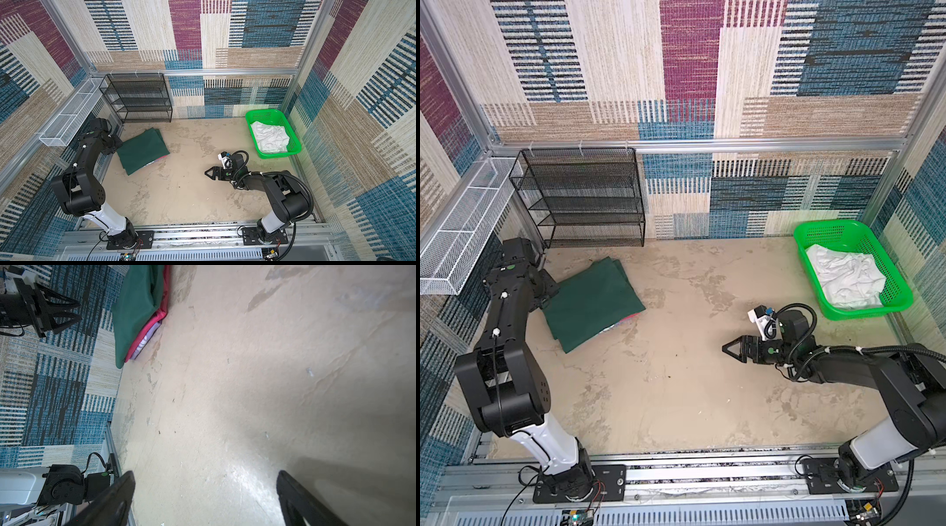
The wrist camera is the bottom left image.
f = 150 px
The gripper tips — how far from the pink shirt at pixel x=160, y=313? (Unit: cm) Digits only. -> 31.0
